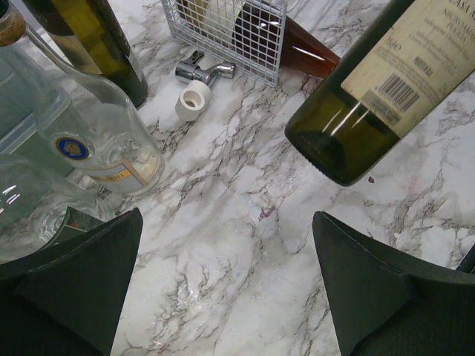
Prompt: If the white cap near (194, 99) stays put and the wine bottle near (414, 55) is nudged sideways toward it, is the wine bottle near (414, 55) nudged right or left?
Response: left

Prompt: If a fog effect that thickens with distance were added to this image, which of the white cap near (194, 99) or the wine bottle near (414, 55) would stay more clearly visible?
Response: the wine bottle

Prompt: To get farther from the wine bottle near (414, 55), which way should the gripper slide sideways in the camera's view, left or right?
Response: left

